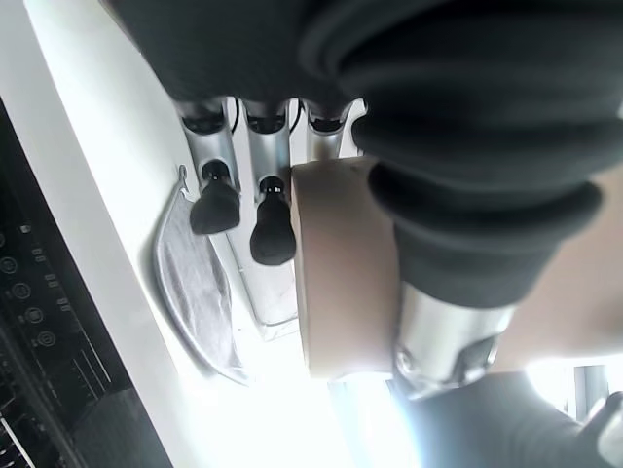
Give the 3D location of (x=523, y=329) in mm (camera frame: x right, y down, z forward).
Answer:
(66, 24, 94)

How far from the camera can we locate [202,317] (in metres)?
0.317

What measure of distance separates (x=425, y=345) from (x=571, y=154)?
5.6 centimetres

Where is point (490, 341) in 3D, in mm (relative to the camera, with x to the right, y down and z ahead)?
(47, 23, 80)

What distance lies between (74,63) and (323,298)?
27.6 cm

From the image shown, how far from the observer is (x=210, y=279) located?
39.5 centimetres

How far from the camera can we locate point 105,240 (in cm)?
22.0

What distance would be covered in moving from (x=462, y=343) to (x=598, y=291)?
0.163 ft

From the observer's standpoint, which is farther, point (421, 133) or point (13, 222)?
point (13, 222)

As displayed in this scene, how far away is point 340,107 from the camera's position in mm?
120

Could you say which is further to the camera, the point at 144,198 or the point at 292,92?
the point at 144,198

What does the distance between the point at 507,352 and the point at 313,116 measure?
122 mm

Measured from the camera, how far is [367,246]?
0.298 ft

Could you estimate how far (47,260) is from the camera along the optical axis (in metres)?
0.247

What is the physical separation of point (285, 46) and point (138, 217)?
243 mm

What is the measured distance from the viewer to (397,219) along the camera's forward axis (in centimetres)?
7.1

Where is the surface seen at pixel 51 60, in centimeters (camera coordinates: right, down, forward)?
(-17.4, -12.8, 19.7)

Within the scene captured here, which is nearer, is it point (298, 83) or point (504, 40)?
point (504, 40)

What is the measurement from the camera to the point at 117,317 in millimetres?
231

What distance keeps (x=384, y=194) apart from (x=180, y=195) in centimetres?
39.2

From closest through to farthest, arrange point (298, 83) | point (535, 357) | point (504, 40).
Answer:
point (504, 40) < point (298, 83) < point (535, 357)

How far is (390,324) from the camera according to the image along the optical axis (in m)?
0.096

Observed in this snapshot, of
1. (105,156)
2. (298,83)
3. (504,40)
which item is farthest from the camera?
(105,156)
